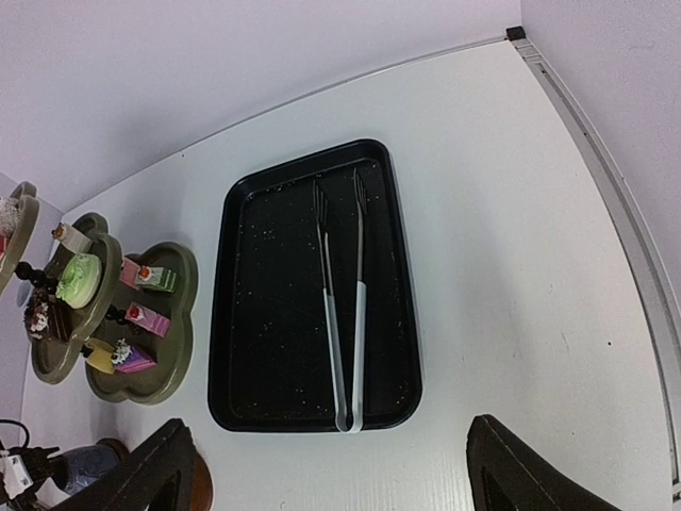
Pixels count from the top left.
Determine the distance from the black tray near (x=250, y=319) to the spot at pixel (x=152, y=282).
approximately 16.8 centimeters

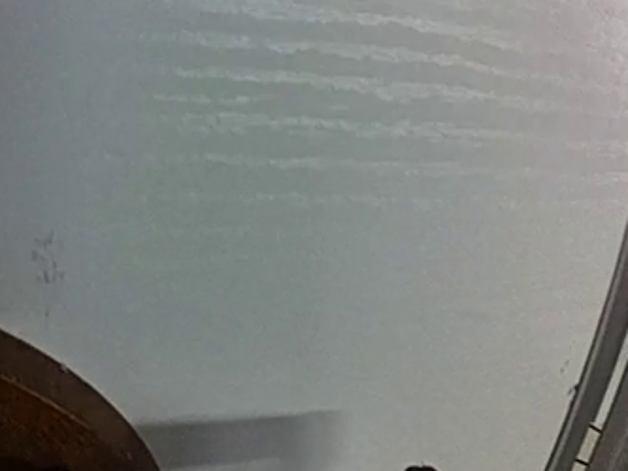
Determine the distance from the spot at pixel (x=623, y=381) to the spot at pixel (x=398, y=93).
approximately 10.9 centimeters

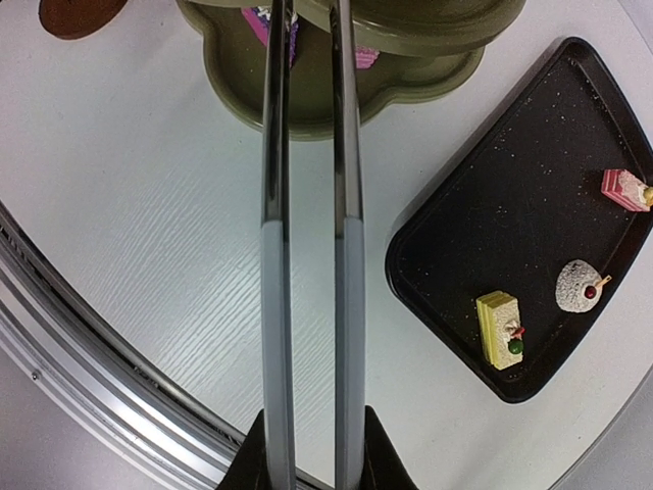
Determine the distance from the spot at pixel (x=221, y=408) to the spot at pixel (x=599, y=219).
approximately 44.2 centimeters

